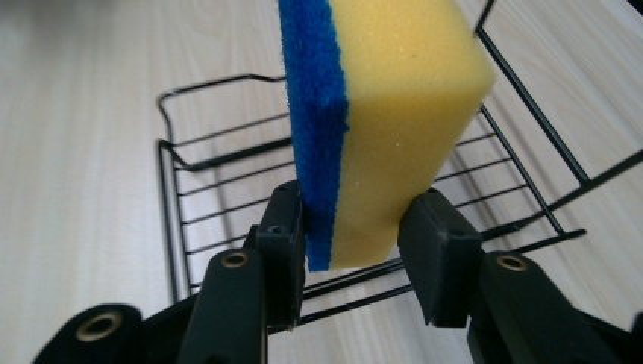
Going by depth from the camera, is the rack at 213,188 the nearer one relative to the sponge at 379,128? -> No
Going by depth from the camera, is the surface at 34,52 the nearer one relative to the surface at 449,129? -> No
Going by depth from the camera, is the surface at 560,85 the nearer one relative to the surface at 99,270? -> No
Going by depth from the camera, is the surface at 210,176 the nearer one relative to the surface at 461,217? -> No
What depth would a depth sensor at the camera report for the surface at 50,191? -> 237mm
Quick check: how far is the rack at 213,188 from the sponge at 379,128? -> 194mm
I'm wondering how far the surface at 560,85 is from the surface at 449,129. -> 257mm
